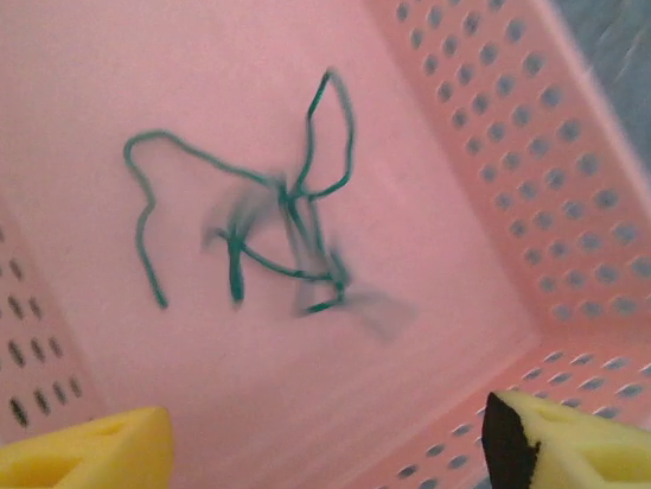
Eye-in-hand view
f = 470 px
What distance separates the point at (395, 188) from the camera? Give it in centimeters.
22.8 cm.
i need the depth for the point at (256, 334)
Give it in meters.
0.196 m.
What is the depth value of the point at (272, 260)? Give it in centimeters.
20.3 cm.
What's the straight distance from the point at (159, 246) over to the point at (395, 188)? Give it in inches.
4.4 in.
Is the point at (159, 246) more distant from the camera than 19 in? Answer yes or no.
No.
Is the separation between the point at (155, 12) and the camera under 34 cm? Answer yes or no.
Yes.
